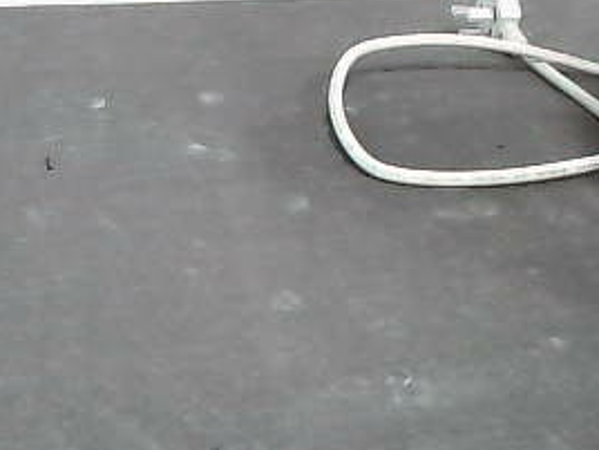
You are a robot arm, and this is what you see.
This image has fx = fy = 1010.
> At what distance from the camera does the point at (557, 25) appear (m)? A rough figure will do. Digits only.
0.74
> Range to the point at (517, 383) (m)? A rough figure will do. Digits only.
0.36
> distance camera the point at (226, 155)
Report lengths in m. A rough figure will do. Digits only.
0.52
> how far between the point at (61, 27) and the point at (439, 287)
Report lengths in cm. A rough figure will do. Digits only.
39
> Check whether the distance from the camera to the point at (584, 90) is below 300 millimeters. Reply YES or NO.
NO.
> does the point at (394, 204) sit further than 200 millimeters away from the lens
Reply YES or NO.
YES.
